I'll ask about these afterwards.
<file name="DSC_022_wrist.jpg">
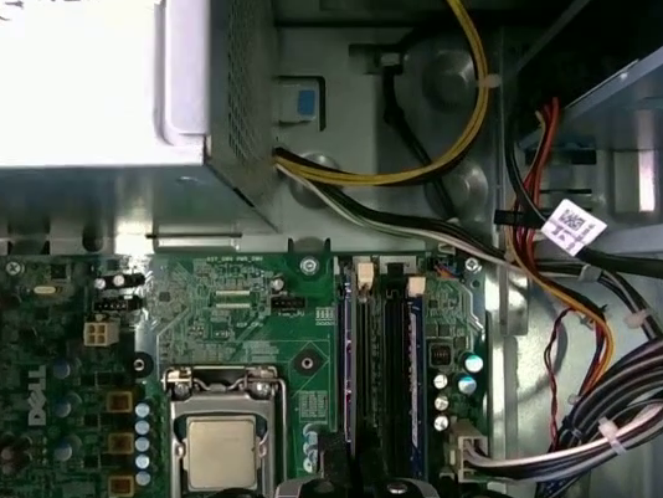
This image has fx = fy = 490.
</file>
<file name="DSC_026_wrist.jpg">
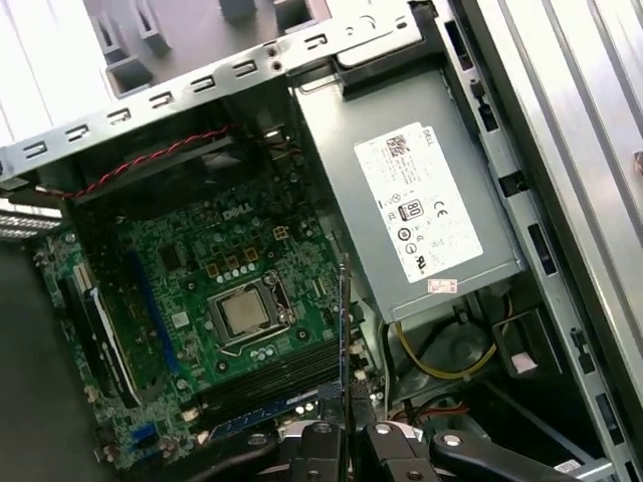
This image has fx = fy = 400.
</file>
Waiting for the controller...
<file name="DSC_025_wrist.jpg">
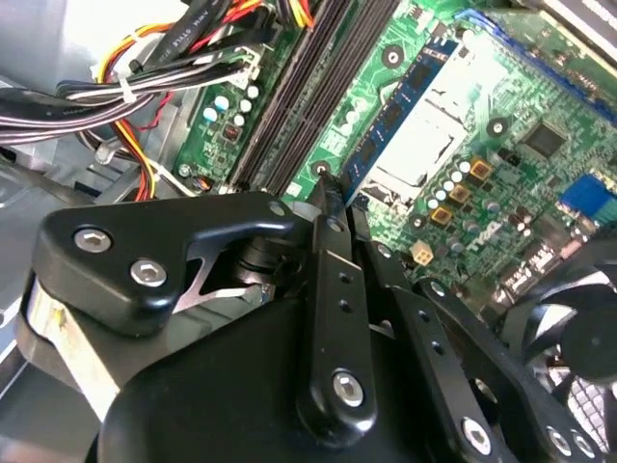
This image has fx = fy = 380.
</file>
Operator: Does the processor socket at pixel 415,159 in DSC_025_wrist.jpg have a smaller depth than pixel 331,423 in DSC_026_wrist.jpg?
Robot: no
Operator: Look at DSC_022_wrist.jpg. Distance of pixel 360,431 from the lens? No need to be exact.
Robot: 15 cm
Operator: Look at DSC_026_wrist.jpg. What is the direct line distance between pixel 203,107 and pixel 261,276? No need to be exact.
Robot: 17 cm
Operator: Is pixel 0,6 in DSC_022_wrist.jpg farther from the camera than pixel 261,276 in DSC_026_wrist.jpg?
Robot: no
